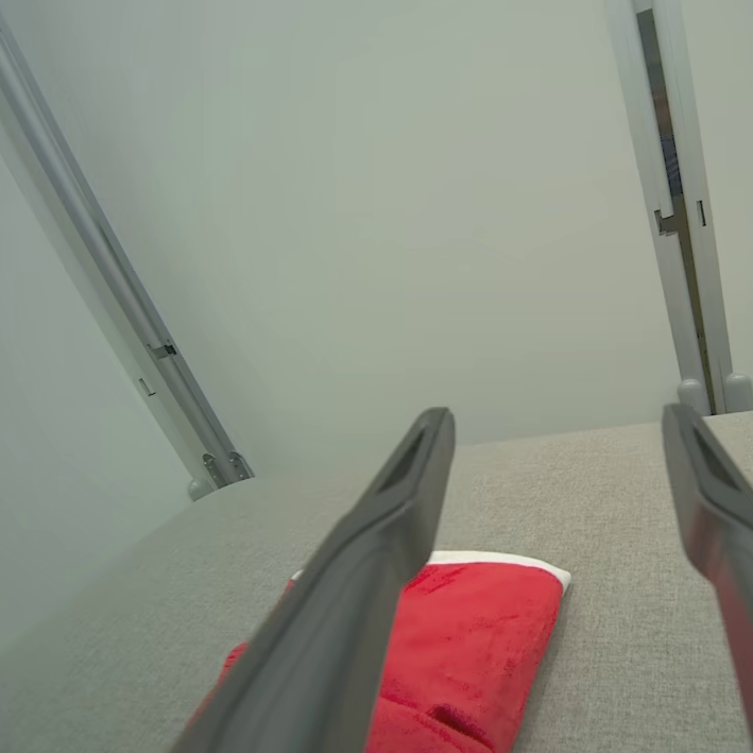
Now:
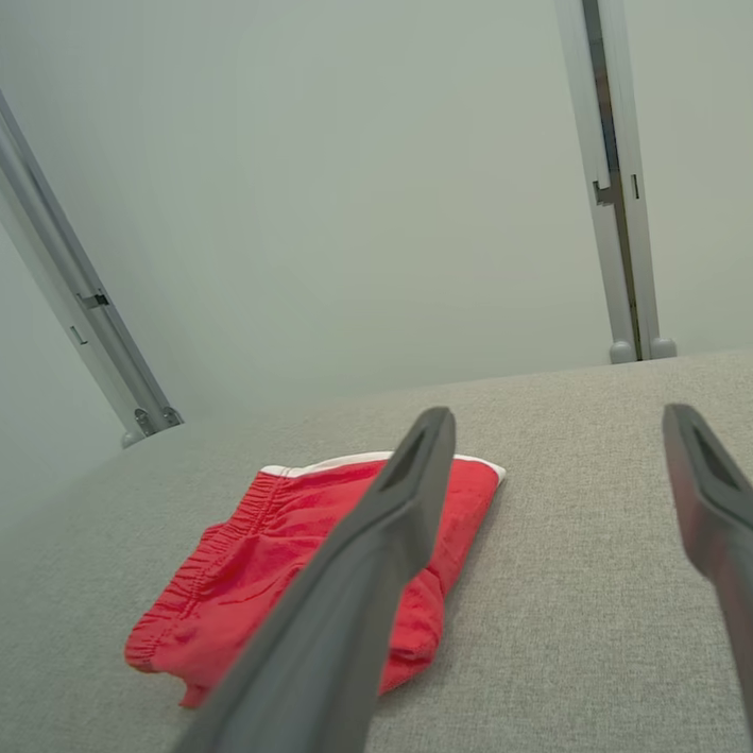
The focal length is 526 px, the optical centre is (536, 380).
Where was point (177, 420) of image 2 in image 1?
[244, 466]
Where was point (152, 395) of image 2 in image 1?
[219, 441]
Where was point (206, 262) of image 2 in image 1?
[265, 311]
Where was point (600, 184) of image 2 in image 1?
[662, 213]
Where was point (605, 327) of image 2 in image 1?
[671, 362]
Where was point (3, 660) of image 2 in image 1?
out of view
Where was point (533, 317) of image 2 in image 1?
[594, 355]
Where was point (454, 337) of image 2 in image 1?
[510, 378]
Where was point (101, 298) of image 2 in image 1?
[169, 349]
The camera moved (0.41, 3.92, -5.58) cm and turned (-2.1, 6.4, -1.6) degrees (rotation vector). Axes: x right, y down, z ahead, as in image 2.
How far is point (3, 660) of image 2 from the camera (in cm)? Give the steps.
In image 1: out of view, so can't triangulate
Depth ≈ 32.7 cm
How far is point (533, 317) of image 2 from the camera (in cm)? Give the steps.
In image 1: (594, 355)
Lens distortion: small
Without the rotation = (594, 355) rotated by (2.1, -6.4, 1.6) degrees = (536, 337)
Shift in y = 337 - 317 = 20 px
Pixels from centre = 337 - 380 = -43 px
Depth = (focal length * move down - pixels from centre * move ahead) / shift = (526 * 3.92 - (-43) * (-5.58)) / 20 = (2061.92 - 239.94) / 20 = 1821.98 / 20 = 91.1 cm
